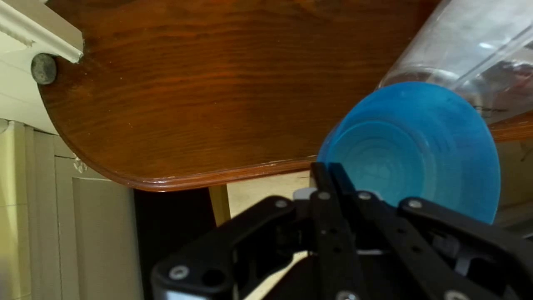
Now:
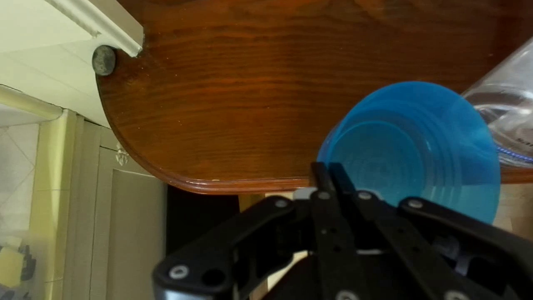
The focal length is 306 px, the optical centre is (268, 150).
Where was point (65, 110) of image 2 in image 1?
[11, 122]
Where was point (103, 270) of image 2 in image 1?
[74, 280]
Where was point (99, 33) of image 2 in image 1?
[33, 42]
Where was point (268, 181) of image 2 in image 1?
[222, 172]
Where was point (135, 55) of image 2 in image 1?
[76, 61]
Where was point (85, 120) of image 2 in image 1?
[34, 130]
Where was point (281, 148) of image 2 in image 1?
[231, 141]
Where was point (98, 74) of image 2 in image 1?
[39, 83]
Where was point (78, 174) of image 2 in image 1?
[34, 186]
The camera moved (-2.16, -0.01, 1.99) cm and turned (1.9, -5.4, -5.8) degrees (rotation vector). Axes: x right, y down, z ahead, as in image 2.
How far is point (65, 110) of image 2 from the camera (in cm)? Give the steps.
Same point in image 1: (11, 122)
Lens distortion: small
Without the rotation = (11, 122) rotated by (-1.9, 5.4, 5.8) degrees = (61, 111)
Disparity in x = 61 - 65 = -4 px, too small to triangulate
Depth by eye: about 59.6 cm
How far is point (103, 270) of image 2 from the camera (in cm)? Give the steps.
Same point in image 1: (74, 280)
Lens distortion: small
Without the rotation = (74, 280) rotated by (-1.9, 5.4, 5.8) degrees = (98, 266)
Disparity in x = 98 - 103 = -5 px, too small to triangulate
Depth by eye: about 68.7 cm
